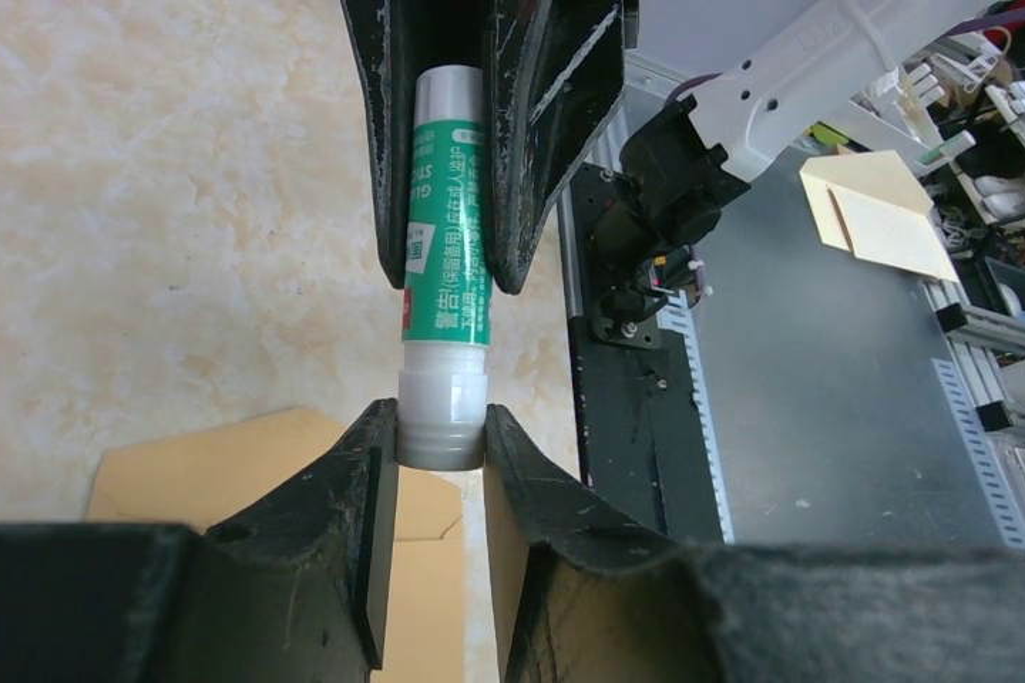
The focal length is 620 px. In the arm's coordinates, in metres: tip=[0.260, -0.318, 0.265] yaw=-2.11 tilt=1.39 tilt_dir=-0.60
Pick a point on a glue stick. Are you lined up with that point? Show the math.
Glue stick: at (446, 298)
Where the gripper would land, going straight down: (437, 421)
Error right in the image ~ -0.008 m
Error up in the image ~ 0.014 m
Image right, in the arm's axes = (cos(yaw), sin(yaw)) = (cos(-2.11), sin(-2.11)) = (-0.513, -0.858)
Image up, in the arm's axes = (-sin(yaw), cos(yaw)) = (0.858, -0.513)
Move = error right * image right + error up * image up = -0.008 * (-0.513, -0.858) + 0.014 * (0.858, -0.513) = (0.016, 0.000) m
Goal = tip + move = (0.260, -0.318) + (0.016, 0.000) = (0.276, -0.318) m
Length of the move = sqrt(0.016**2 + 0.000**2) = 0.016 m
Lined up (within 0.02 m)? 0.016 < 0.02, so yes
